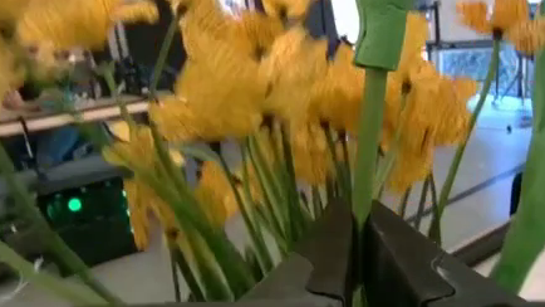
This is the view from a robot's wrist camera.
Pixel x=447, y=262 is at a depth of 7 centimetres.
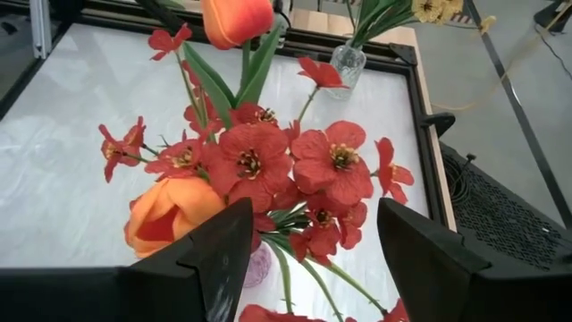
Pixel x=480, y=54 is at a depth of 219 centimetres.
